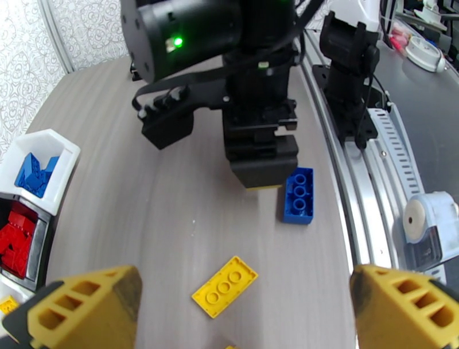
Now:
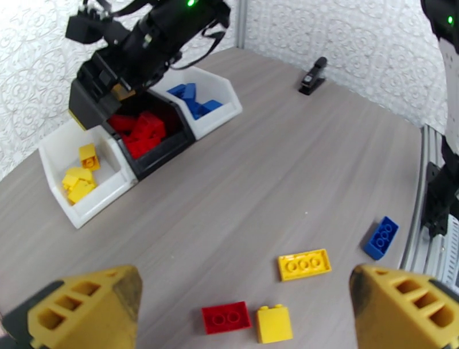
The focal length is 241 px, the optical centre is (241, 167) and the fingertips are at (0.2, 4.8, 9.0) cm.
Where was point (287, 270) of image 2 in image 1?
[210, 304]
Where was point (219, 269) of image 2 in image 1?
[150, 338]
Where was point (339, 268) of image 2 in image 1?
[268, 262]
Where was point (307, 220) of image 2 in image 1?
[199, 230]
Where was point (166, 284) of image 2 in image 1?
out of view
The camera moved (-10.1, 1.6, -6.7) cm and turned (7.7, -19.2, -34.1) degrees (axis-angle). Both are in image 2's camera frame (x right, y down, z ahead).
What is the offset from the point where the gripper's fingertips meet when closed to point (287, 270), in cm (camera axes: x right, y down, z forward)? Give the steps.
Same point in image 1: (210, 304)
Lens distortion: too large to triangulate
Estimated depth ≈ 26.6 cm
Right of the camera ≈ 5.6 cm
Down from the camera ≈ 12.5 cm
Offset = (right, down, depth) − fingertips = (5.6, 12.5, 26.6) − (0.2, 4.8, 9.0) = (5.4, 7.7, 17.6) cm
Between the fingers? no
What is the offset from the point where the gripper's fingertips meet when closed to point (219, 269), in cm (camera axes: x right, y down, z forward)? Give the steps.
Same point in image 1: (150, 338)
Lens distortion: too large to triangulate
Estimated depth ≈ 27.3 cm
Right of the camera ≈ -2.7 cm
Down from the camera ≈ 12.5 cm
Offset = (right, down, depth) − fingertips = (-2.7, 12.5, 27.3) − (0.2, 4.8, 9.0) = (-2.9, 7.7, 18.3) cm
Between the fingers? no
